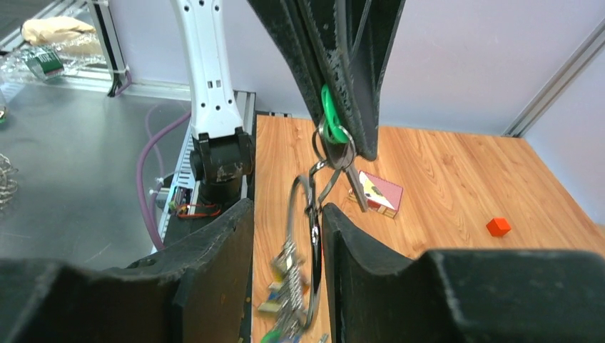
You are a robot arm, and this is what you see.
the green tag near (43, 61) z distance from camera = 24.0 inches
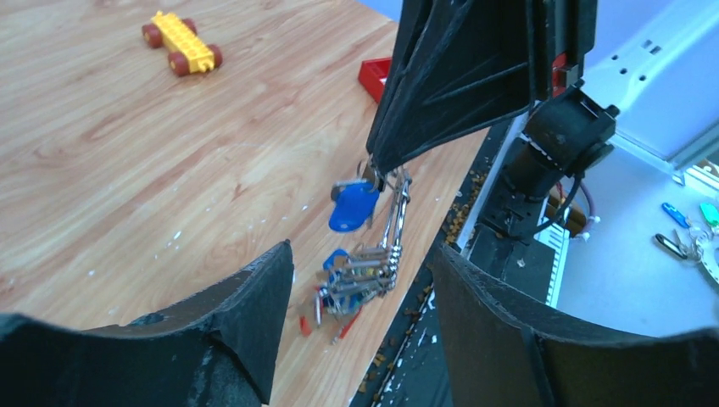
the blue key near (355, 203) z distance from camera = 7.8 inches
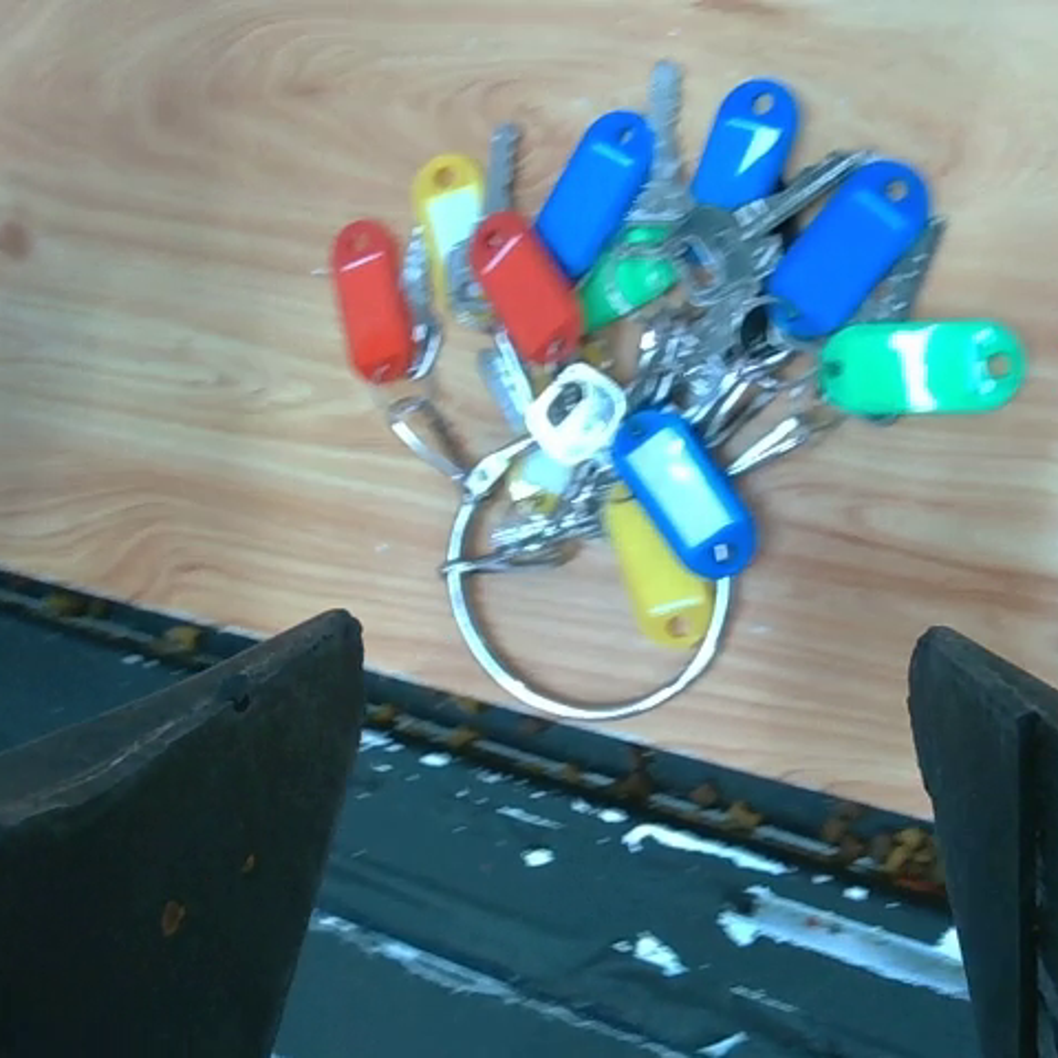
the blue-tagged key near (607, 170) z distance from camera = 9.9 inches
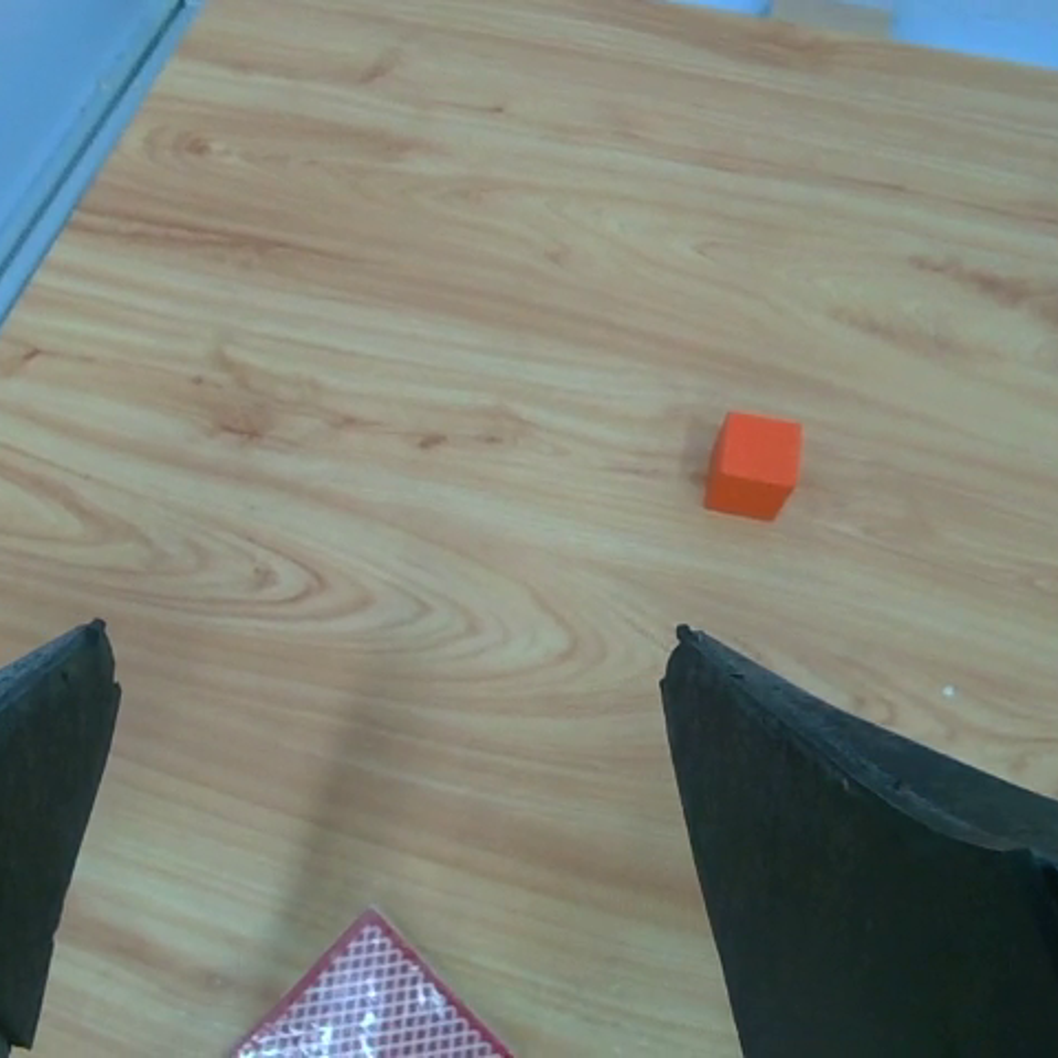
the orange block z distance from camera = 12.0 inches
